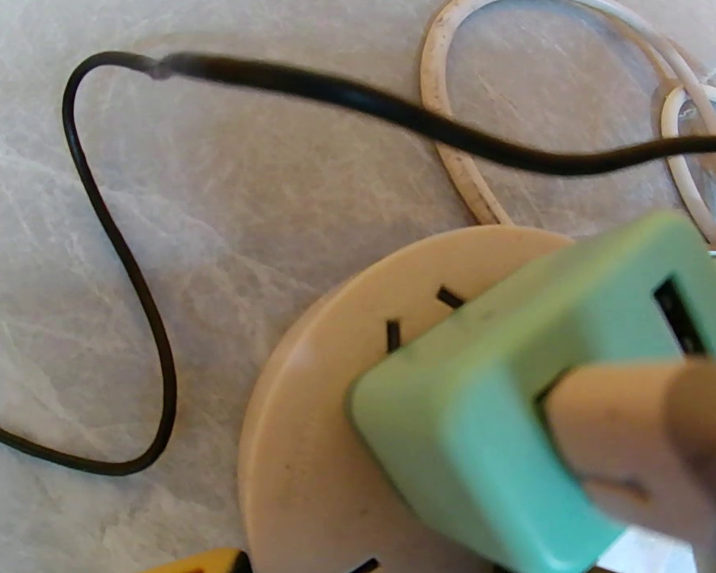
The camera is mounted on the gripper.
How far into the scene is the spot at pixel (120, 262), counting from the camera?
4 in.
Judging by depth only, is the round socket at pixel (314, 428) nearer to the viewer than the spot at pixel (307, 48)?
Yes.
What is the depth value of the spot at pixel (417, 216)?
5 in.
